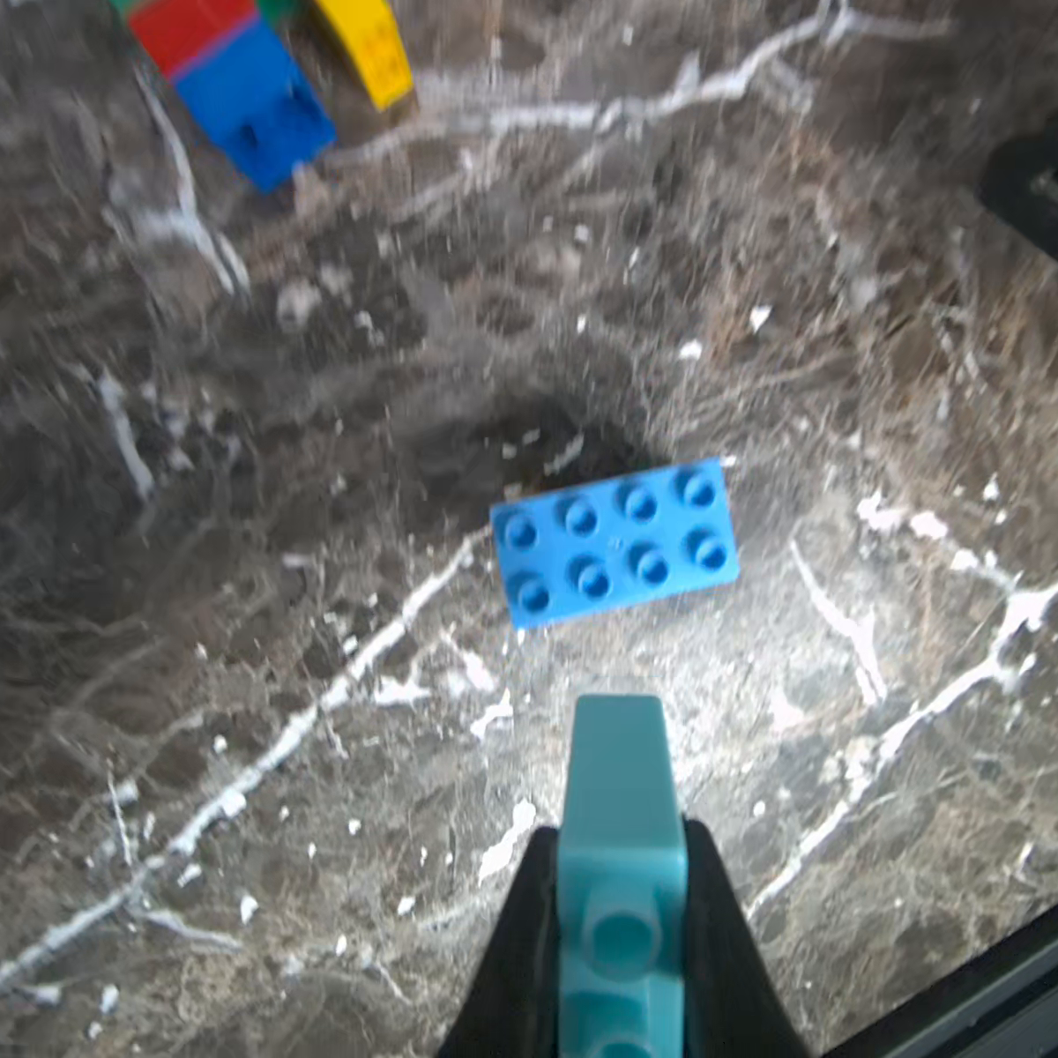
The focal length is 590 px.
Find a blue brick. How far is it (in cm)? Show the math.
Location: (623, 541)
Endpoints: (500, 569), (730, 517)
Span in pixels = sqrt((730 - 500)**2 + (569 - 517)**2) = 236 px
Actual span ~ 6.3 cm
Distance from the camera = focal length * actual span / span in pixels = 590 * 6.3 / 236 = 15.8 cm
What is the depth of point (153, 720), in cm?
20.5
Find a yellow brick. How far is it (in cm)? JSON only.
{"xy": [388, 82], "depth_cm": 19.7}
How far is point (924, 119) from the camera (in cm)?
22.2
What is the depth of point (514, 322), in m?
0.211
